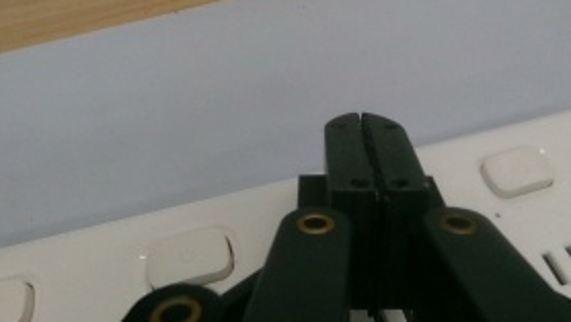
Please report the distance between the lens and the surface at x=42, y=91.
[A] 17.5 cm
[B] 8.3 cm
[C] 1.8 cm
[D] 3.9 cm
A
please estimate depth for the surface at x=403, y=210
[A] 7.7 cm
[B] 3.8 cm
A
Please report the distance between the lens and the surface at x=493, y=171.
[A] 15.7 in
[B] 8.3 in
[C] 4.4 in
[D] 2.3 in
C
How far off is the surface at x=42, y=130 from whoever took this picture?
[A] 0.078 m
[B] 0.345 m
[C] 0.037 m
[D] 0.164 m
D
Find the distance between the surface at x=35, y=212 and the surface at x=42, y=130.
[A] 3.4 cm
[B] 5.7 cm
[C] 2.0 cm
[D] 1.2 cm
A
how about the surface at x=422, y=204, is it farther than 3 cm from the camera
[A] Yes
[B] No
A
